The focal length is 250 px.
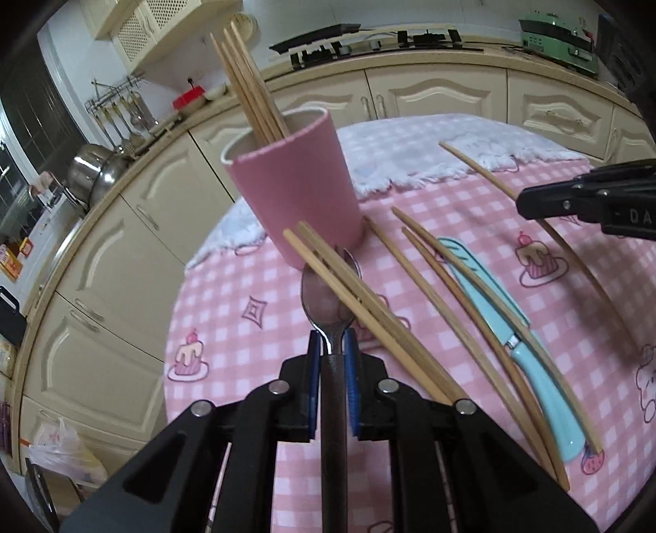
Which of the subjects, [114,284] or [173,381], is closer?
[173,381]

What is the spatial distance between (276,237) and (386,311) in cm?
10.3

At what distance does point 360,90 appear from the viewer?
0.59m

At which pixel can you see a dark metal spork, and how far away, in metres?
[325,299], 0.132 metres

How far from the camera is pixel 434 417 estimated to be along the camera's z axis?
0.222 ft

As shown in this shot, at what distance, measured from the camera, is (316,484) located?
0.11m

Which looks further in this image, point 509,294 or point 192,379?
point 192,379

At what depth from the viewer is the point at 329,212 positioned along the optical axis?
0.17 meters

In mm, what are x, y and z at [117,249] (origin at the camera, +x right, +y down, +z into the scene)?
(-776, -93, 670)

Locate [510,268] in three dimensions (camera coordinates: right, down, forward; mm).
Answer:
(132, -5, 153)

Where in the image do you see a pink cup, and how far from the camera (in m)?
[293,192], 0.148 m

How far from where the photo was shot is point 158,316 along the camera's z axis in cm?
86.5

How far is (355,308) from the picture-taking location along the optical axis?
0.392 ft

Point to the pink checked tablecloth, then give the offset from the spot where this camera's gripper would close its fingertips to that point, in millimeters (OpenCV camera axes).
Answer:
(230,311), offset (-88, -3, 77)

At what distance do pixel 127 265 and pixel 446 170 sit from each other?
101.2cm

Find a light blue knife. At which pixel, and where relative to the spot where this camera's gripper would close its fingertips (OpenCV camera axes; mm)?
(504,328), offset (108, -2, -3)

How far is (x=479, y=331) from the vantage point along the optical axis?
136 mm

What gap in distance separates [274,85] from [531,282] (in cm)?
85.0

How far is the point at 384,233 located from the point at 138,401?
1.18 meters

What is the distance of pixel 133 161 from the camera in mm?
741

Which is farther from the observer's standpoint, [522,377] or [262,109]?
[262,109]
